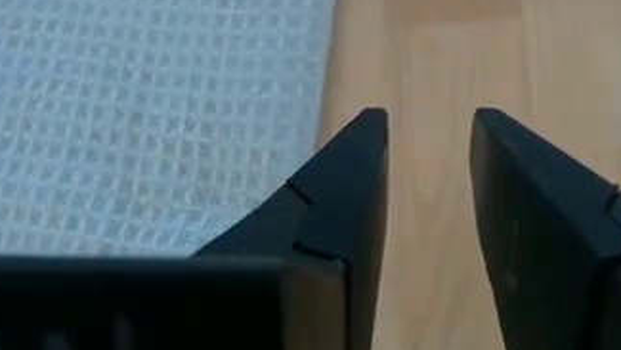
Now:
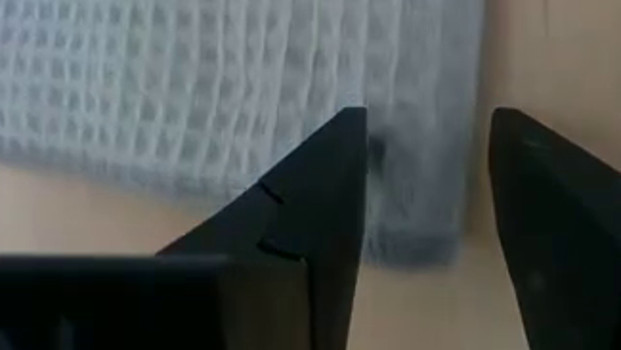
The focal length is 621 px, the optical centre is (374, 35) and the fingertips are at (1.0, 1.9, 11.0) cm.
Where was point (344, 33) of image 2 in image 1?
[233, 183]
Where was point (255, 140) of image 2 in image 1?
[159, 246]
